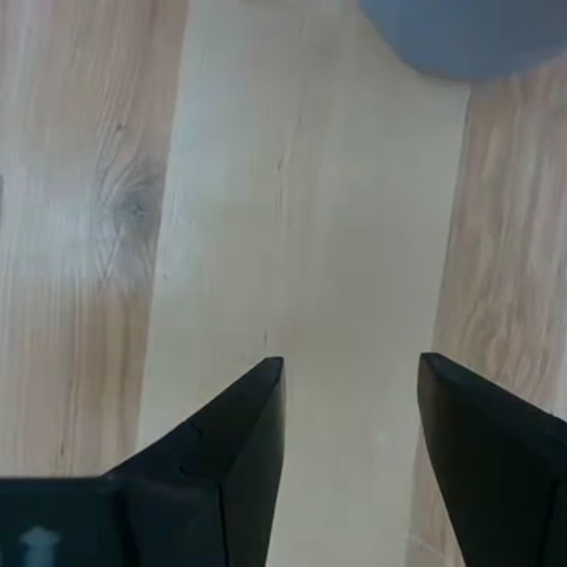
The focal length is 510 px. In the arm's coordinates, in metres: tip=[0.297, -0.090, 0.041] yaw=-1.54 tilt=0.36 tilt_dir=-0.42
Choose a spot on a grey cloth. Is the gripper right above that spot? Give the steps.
Grey cloth: at (474, 40)
Going straight down, the gripper lands at: (311, 347)
Offset right in the image ≈ 0.052 m
Offset up in the image ≈ 0.095 m
Image right, in the arm's axes = (cos(yaw), sin(yaw)) = (cos(-1.54), sin(-1.54)) = (0.031, -1.000)
Image up, in the arm's axes = (-sin(yaw), cos(yaw)) = (1.000, 0.031)
Move = offset right × image right + offset up × image up = 0.052 × (0.031, -1.000) + 0.095 × (1.000, 0.031) = (0.097, -0.049) m
Target = tip + move = (0.297, -0.090) + (0.097, -0.049) = (0.394, -0.139) m
Length of the move = √(0.097² + (-0.049)²) = 0.109 m
Lined up (within 0.02 m)? 0.109 ≥ 0.02, so no
